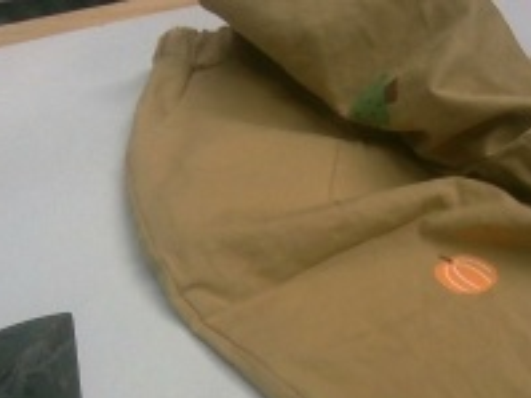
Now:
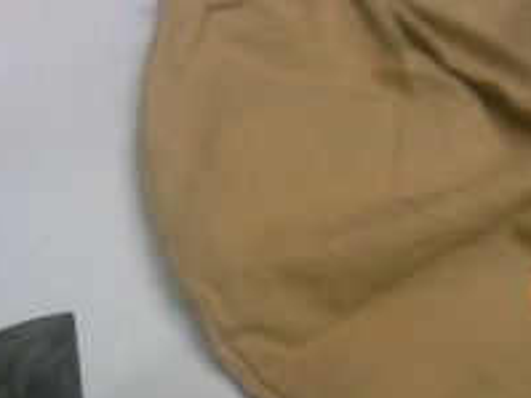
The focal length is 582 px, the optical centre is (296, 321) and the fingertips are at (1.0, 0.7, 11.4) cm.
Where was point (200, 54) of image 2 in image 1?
[182, 103]
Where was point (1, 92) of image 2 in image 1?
[19, 130]
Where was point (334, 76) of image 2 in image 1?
[284, 118]
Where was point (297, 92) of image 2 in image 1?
[254, 128]
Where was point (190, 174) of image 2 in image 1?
[163, 180]
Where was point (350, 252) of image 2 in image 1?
[282, 232]
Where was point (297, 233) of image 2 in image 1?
[243, 220]
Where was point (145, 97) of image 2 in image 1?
[134, 131]
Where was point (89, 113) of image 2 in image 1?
[89, 144]
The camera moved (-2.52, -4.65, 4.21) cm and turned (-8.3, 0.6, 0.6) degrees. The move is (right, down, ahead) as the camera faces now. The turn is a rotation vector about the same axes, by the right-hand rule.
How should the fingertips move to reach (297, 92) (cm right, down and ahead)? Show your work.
In image 1: (254, 128)
Lens distortion: small
Corrected for the turn = (254, 128) rotated by (8.3, -0.6, -0.6) degrees = (242, 29)
Parallax in y = 29 - 92 = -63 px
Pixels from centre = 29 - 321 = -292 px
Depth = (focal length × move down - pixels from centre × move ahead) / parallax = (582 × (-4.65) - (-292) × 4.21) / (-63) = (-2706.3 - (-1229.32)) / (-63) = -1476.98 / (-63) = 23.4 cm
Right of the camera = (x - centre x) × depth / focal length = (297 - 296) × 23.4 / 582 = 0.0 cm
Down from the camera = (y - centre y) × depth / focal length = (92 - 321) × 23.4 / 582 = -9.2 cm
Offset = (right, down, depth) - fingertips = (0.0, -9.2, 23.4) - (1.0, 0.7, 11.4) = (-1.0, -9.9, 12.0) cm
Would the fingertips close on that exact spot? no
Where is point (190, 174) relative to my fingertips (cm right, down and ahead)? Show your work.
In image 1: (163, 180)
Lens distortion: small
Corrected for the turn = (163, 180) rotated by (8.3, -0.6, -0.6) degrees = (148, 88)
Parallax in y = 88 - 174 = -86 px
Pixels from centre = 88 - 321 = -233 px
Depth = (focal length × move down - pixels from centre × move ahead) / parallax = (582 × (-4.65) - (-233) × 4.21) / (-86) = (-2706.3 - (-980.93)) / (-86) = -1725.37 / (-86) = 20.1 cm
Right of the camera = (x - centre x) × depth / focal length = (190 - 296) × 20.1 / 582 = -3.7 cm
Down from the camera = (y - centre y) × depth / focal length = (174 - 321) × 20.1 / 582 = -5.1 cm
Offset = (right, down, depth) - fingertips = (-3.7, -5.1, 20.1) - (1.0, 0.7, 11.4) = (-4.7, -5.8, 8.7) cm
Would the fingertips close on that exact spot? no
